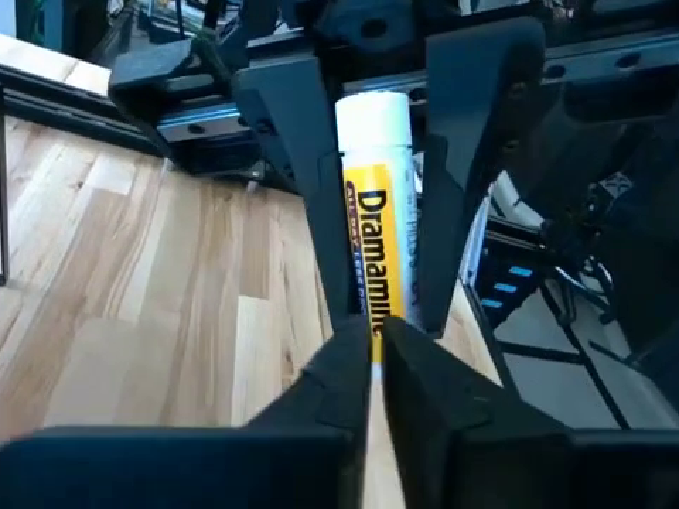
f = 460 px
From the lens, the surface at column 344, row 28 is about 13.7 centimeters away.
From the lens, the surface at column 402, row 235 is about 11.9 centimeters away.
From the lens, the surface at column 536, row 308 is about 223.6 centimeters away.
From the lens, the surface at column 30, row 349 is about 34.8 centimeters away.
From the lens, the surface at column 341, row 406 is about 6.3 centimeters away.
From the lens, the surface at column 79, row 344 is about 36.7 centimeters away.
